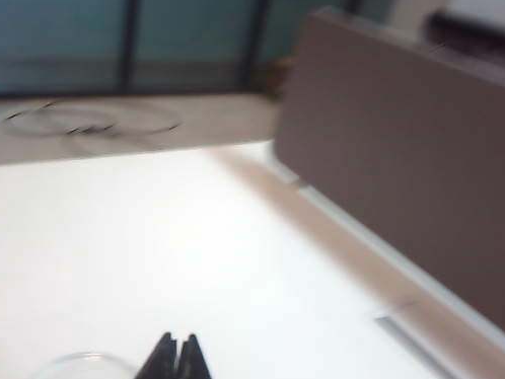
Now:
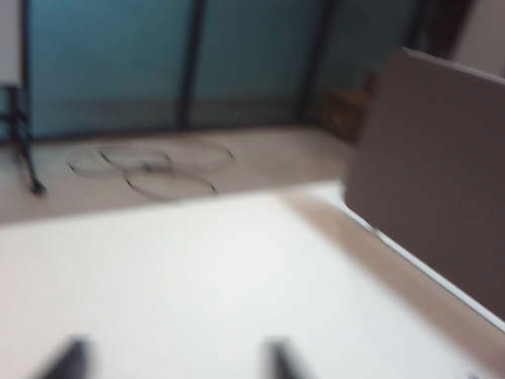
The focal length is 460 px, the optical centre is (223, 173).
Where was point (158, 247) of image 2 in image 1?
[85, 195]
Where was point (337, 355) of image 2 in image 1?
[251, 289]
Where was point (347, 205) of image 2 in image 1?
[275, 157]
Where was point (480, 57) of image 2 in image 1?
[412, 27]
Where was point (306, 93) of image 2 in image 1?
[251, 59]
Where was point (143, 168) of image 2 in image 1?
[84, 130]
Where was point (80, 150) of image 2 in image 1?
[16, 110]
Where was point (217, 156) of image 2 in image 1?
[161, 120]
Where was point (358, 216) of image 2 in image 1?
[285, 167]
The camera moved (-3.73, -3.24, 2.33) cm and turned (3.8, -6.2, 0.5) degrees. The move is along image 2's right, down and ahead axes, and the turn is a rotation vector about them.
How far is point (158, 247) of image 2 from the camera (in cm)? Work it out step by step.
In image 1: (85, 195)
Lens distortion: small
With the camera's turn undone = (85, 195) rotated by (-3.8, 6.2, -0.5) degrees = (138, 226)
Disparity in y = 226 − 247 = -21 px
Pixels from centre = 226 − 173 = 53 px
Depth = (focal length × move down − pixels from centre × move ahead) / disparity = (460 × (-3.24) − 53 × 2.33) / (-21) = (-1490.4 − 123.49) / (-21) = -1613.89 / (-21) = 76.9 cm
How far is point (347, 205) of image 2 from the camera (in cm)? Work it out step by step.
In image 1: (275, 157)
Lens distortion: small
With the camera's turn undone = (275, 157) rotated by (-3.8, 6.2, -0.5) degrees = (326, 187)
Disparity in x = 326 − 347 = -21 px
Pixels from centre = 326 − 223 = 103 px
Depth = (focal length × move right − pixels from centre × move ahead) / disparity = (460 × (-3.73) − 103 × 2.33) / (-21) = (-1715.8 − 239.99) / (-21) = -1955.79 / (-21) = 93.1 cm
